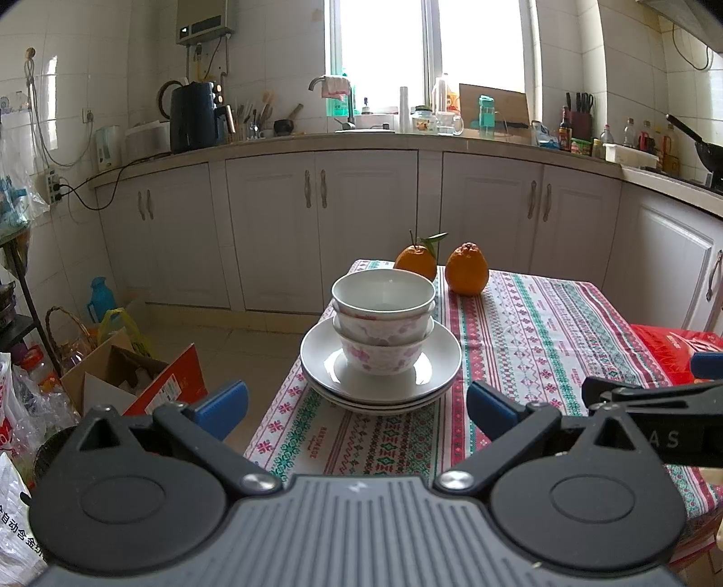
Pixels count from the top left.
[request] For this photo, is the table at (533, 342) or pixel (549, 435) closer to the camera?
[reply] Pixel (549, 435).
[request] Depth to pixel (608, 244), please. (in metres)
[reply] Approx. 1.077 m.
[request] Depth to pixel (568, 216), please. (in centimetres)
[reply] Approx. 106.9 cm.
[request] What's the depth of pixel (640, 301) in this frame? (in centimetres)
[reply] Approx. 87.9 cm.
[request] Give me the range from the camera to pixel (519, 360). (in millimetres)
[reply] Approx. 418 mm.
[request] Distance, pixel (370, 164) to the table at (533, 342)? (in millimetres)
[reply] Approx. 887 mm.
